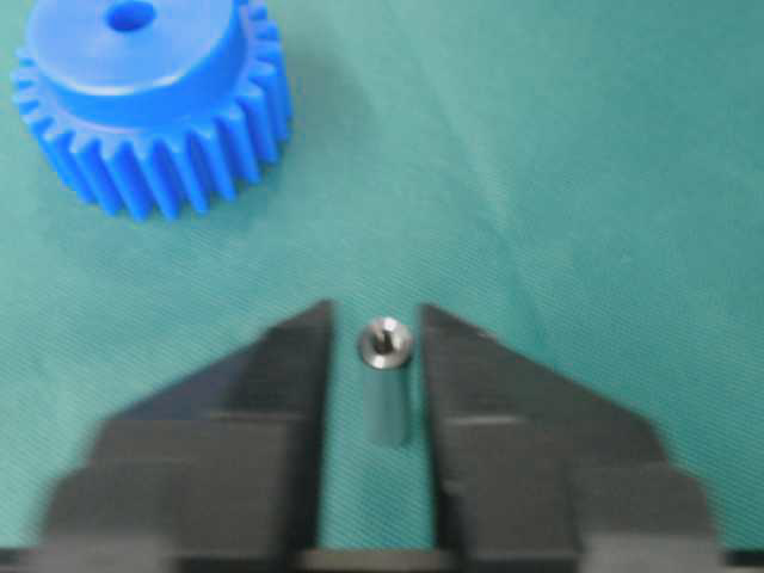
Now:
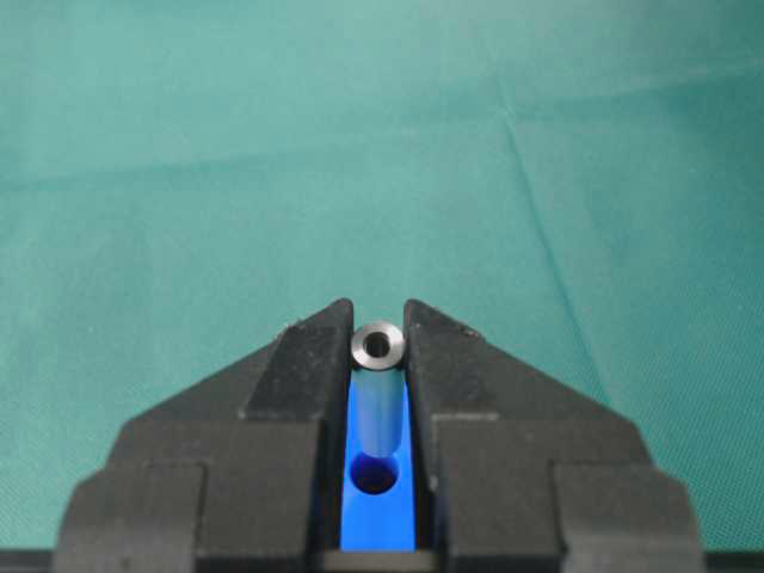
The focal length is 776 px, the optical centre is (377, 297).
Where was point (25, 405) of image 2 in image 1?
out of view
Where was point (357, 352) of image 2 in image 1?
moved
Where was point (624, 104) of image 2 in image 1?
out of view
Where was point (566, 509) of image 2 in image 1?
on the gripper
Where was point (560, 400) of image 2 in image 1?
on the gripper
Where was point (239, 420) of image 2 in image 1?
on the gripper
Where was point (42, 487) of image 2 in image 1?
out of view
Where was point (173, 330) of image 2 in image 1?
out of view
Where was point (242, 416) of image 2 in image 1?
on the gripper
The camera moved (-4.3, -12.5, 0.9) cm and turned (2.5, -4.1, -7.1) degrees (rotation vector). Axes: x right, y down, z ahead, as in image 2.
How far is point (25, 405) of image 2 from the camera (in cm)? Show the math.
Match in image 1: out of view, so can't triangulate
Depth: about 27.8 cm
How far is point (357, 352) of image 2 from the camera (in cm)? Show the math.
Match in image 1: it moved, so can't triangulate
Depth: about 13.9 cm
